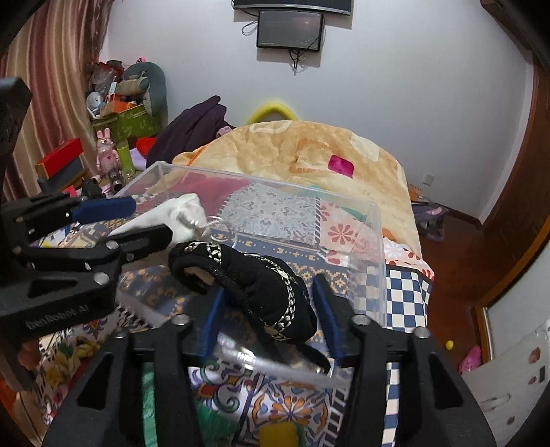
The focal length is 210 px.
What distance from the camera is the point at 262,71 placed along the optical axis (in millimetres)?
1142

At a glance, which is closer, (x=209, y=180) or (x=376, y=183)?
(x=209, y=180)

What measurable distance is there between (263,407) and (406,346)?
0.12 metres

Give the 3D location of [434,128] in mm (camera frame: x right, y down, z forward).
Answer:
(1193, -718, 1054)

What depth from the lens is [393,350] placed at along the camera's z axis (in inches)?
2.37

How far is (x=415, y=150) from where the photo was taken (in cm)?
122.8

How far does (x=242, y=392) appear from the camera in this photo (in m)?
0.13

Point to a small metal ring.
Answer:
[220, 229]

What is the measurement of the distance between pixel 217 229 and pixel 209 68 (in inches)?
59.64

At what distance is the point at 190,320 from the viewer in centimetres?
7.5

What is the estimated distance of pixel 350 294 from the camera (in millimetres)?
194

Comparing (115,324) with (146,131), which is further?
(146,131)

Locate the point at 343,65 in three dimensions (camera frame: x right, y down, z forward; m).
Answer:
(0.476, -1.028, 0.993)

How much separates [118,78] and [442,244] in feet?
9.46

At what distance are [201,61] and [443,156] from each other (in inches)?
77.03

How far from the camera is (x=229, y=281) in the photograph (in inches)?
4.42

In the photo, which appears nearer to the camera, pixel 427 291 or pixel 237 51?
pixel 427 291

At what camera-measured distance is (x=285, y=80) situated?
116.3 cm
